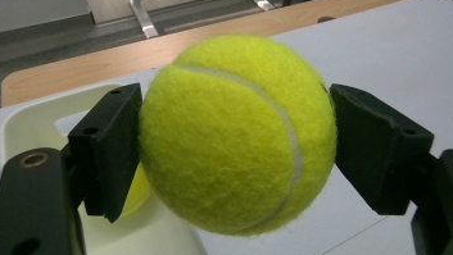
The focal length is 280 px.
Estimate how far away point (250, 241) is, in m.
0.23
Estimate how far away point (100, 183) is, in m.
0.08
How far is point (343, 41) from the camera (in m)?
0.43
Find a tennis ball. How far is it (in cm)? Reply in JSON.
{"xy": [236, 132], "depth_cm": 7.9}
